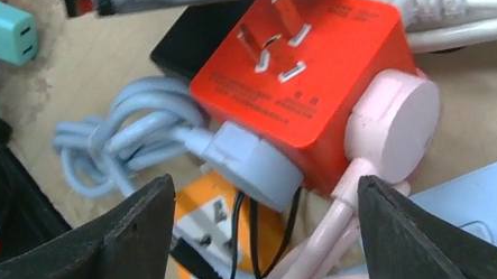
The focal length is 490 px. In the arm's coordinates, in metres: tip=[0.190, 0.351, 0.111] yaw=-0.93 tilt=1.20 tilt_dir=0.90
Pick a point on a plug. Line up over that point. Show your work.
Plug: pixel (2, 33)
Spot straight below the gripper: (382, 219)
Gap right in the image ≈ -0.276 m
Gap up in the image ≈ 0.152 m
Image right, in the arm's axes = (cos(yaw), sin(yaw)) = (cos(-0.93), sin(-0.93)) = (0.598, -0.802)
Image up, in the arm's axes = (-sin(yaw), cos(yaw)) = (0.802, 0.598)
Move = gap right × image right + gap up × image up = -0.276 × (0.598, -0.802) + 0.152 × (0.802, 0.598) = (-0.043, 0.312) m
Goal = tip + move = (0.190, 0.351) + (-0.043, 0.312) = (0.147, 0.663) m
Length of the move = √((-0.043)² + 0.312²) = 0.315 m
Lined up before the move (within 0.02 m)? 0.315 ≥ 0.02, so no
